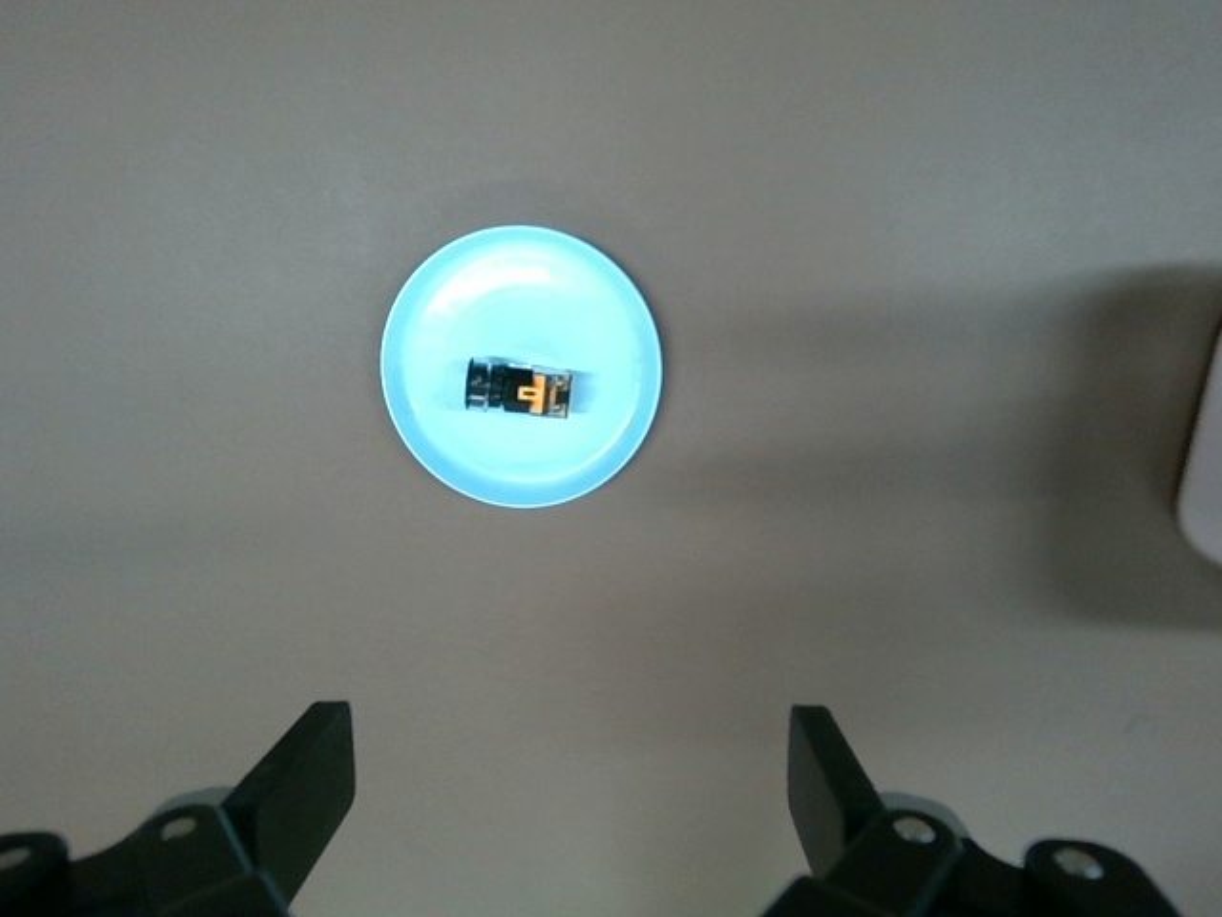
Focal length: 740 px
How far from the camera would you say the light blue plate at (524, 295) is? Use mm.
About 488 mm.

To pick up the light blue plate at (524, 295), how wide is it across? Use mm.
Approximately 185 mm.

